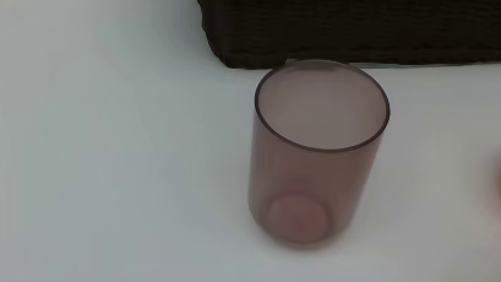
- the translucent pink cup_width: 64mm
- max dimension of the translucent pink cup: 104mm
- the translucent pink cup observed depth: 407mm
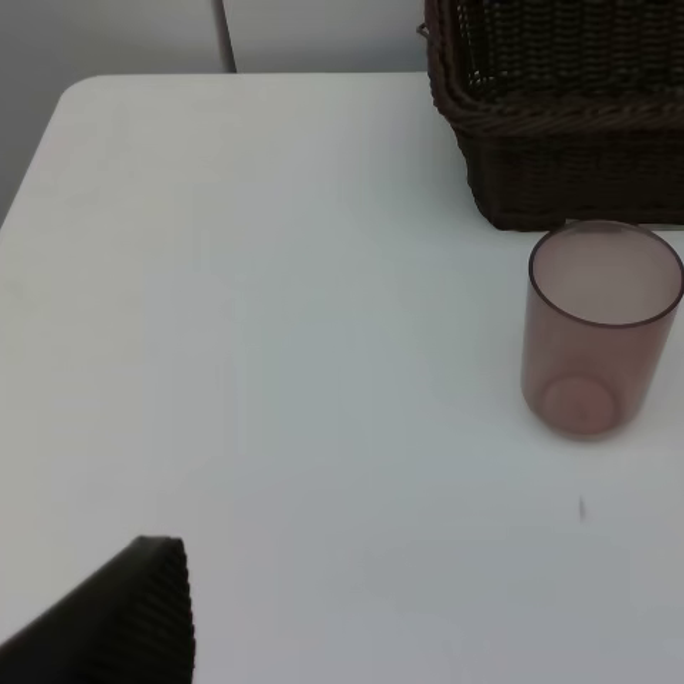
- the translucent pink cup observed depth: 407mm
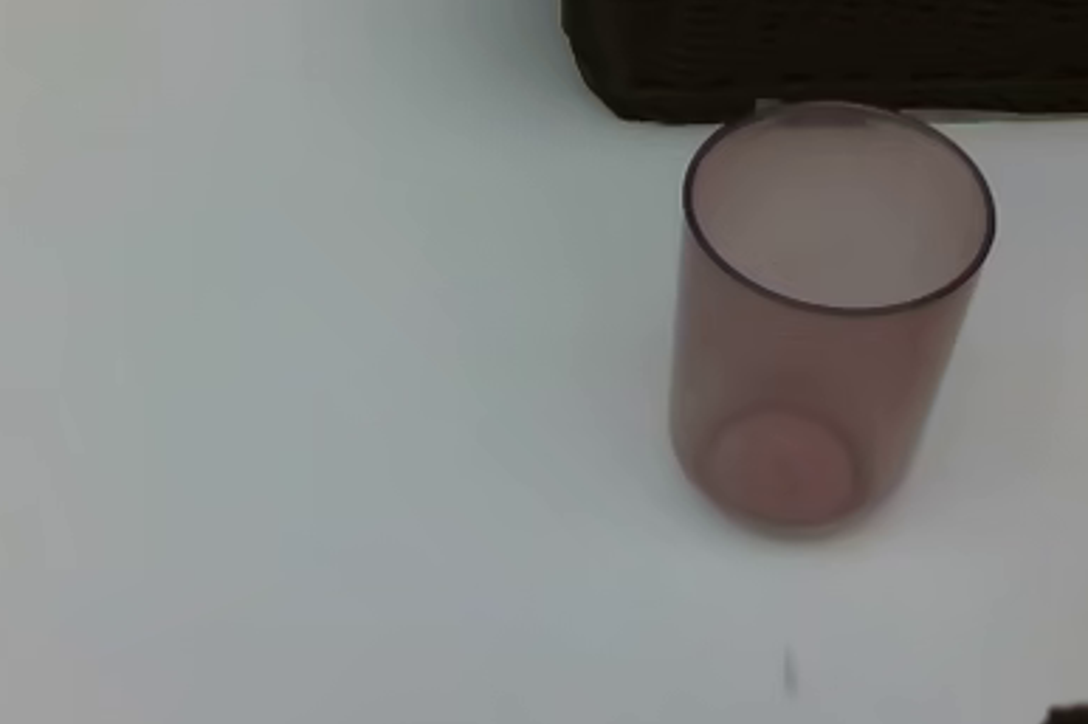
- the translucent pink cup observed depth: 406mm
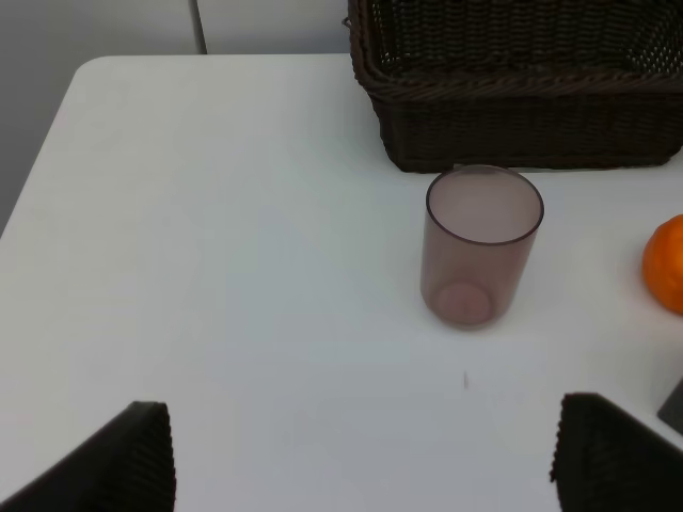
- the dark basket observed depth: 452mm
